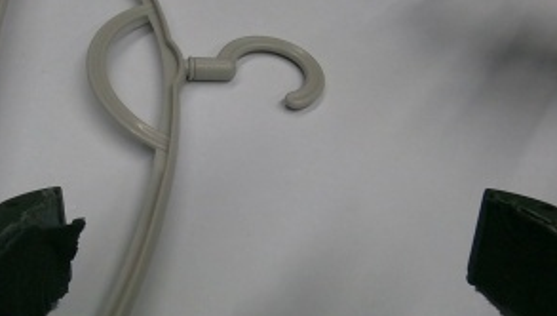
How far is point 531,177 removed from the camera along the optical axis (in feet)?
0.807

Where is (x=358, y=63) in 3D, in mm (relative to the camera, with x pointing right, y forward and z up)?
(52, 286, 63)

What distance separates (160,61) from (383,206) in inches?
6.09

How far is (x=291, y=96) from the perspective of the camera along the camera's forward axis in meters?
0.244

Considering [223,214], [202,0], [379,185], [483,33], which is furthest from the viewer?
[483,33]

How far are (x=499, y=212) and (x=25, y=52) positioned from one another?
0.835 ft

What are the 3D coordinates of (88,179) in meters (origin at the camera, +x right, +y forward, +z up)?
(-0.090, 0.186, -0.010)

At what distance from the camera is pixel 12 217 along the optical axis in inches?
2.81

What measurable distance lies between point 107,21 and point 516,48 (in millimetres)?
297

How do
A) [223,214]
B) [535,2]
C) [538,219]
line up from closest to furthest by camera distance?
[538,219], [223,214], [535,2]

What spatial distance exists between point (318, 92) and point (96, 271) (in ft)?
0.529

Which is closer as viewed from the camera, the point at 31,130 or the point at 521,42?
the point at 31,130

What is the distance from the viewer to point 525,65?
32.0cm

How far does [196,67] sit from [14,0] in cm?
14.2

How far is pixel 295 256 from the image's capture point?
0.184 m

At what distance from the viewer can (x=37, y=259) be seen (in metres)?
0.075

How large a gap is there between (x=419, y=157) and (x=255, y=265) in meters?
0.117

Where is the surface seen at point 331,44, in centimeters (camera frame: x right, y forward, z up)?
(3.6, 29.5, 7.8)

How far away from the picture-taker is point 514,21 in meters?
0.361

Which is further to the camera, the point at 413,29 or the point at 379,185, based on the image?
the point at 413,29

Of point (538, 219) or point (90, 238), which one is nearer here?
point (538, 219)

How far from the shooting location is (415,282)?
0.188 metres

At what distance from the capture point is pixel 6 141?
0.191 meters
